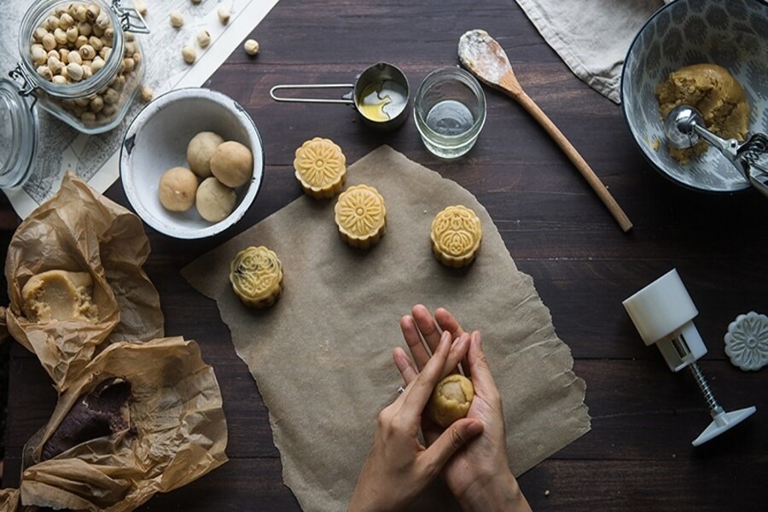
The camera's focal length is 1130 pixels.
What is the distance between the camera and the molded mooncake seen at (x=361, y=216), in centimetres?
104.3
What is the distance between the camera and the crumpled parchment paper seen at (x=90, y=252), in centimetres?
102.5
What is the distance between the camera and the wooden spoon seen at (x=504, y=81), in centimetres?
106.6
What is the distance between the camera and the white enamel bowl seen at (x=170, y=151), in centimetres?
107.3
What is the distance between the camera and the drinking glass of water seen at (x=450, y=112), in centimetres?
107.9
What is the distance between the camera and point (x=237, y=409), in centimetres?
104.3
